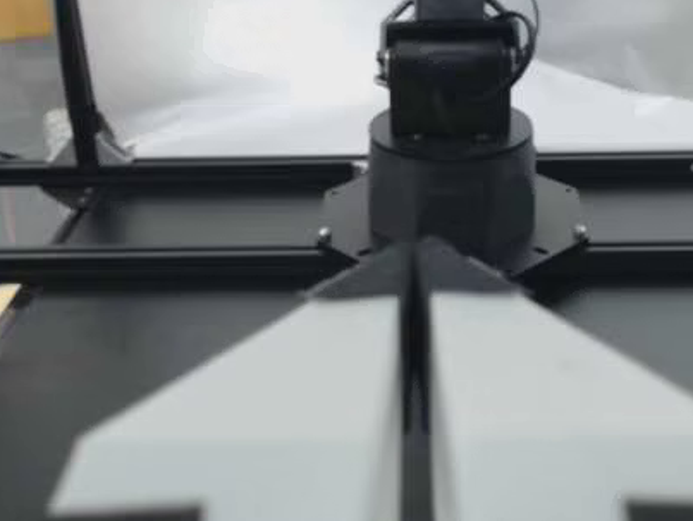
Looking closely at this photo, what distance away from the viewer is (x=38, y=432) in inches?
26.28

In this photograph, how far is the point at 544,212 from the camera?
796 millimetres

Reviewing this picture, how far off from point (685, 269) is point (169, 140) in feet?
1.720

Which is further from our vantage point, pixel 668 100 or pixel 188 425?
pixel 668 100

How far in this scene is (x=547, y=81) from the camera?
119.4 cm

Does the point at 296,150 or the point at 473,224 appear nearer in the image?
the point at 473,224

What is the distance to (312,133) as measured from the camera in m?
1.080

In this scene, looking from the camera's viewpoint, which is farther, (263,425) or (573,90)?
(573,90)

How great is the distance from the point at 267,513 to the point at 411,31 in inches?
23.36

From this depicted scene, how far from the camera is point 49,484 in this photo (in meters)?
0.621

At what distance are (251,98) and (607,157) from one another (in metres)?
0.370

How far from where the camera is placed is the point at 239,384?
0.079 meters

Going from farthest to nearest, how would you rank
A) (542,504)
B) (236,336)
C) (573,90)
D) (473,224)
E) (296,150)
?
(573,90) → (296,150) → (236,336) → (473,224) → (542,504)

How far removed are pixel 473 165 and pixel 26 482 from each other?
0.317m

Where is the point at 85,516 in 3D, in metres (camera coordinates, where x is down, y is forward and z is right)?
(0.015, 0.063, -0.015)

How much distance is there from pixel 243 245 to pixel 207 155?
0.203 m

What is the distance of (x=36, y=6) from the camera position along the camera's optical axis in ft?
9.161

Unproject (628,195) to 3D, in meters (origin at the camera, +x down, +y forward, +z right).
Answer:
(-0.056, 0.930, 0.241)

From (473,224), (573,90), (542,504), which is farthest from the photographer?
(573,90)

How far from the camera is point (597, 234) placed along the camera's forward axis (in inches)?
34.00

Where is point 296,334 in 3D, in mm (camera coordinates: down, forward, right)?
(6, 88, -4)

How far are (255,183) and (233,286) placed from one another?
18.8 centimetres

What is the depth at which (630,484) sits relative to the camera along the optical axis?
63 mm
